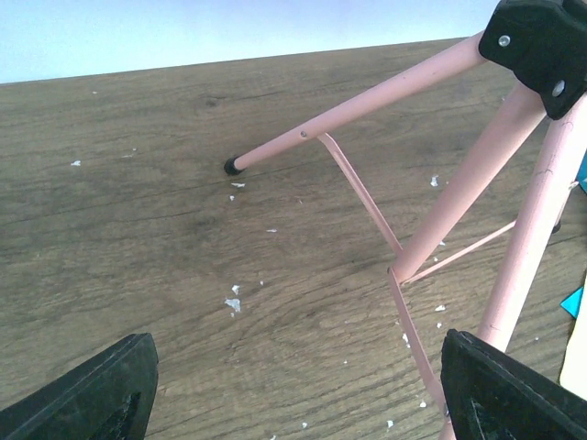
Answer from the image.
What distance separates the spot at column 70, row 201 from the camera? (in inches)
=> About 14.7 in.
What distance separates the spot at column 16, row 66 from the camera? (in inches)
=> About 18.0 in.
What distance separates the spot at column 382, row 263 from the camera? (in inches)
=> About 14.4 in.
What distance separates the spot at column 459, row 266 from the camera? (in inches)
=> About 14.7 in.
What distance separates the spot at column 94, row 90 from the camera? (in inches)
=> About 18.6 in.
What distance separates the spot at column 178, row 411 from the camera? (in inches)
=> About 10.9 in.
